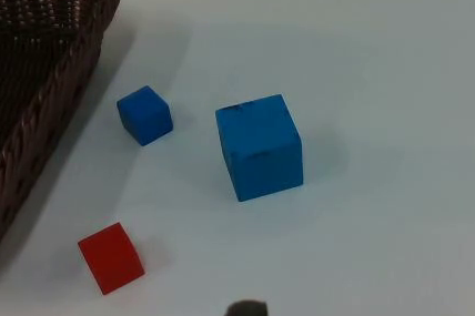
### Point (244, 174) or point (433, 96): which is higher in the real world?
point (244, 174)

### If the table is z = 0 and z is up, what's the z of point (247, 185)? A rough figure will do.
18 mm

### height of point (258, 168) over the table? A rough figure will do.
33 mm

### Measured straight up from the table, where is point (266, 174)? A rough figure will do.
25 mm

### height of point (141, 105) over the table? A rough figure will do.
29 mm

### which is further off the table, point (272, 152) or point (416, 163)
point (272, 152)

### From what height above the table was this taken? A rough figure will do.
388 mm

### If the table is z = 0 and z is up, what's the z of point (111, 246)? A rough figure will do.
27 mm

